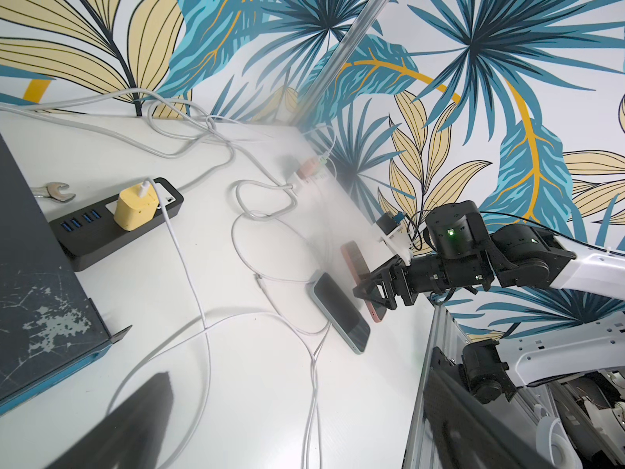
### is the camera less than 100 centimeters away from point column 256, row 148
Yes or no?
yes

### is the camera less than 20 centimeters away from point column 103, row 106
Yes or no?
no

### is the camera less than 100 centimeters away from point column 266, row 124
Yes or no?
yes

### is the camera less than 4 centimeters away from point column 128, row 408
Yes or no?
no

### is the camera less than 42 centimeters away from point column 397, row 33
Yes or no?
no

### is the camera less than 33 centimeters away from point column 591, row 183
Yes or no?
no

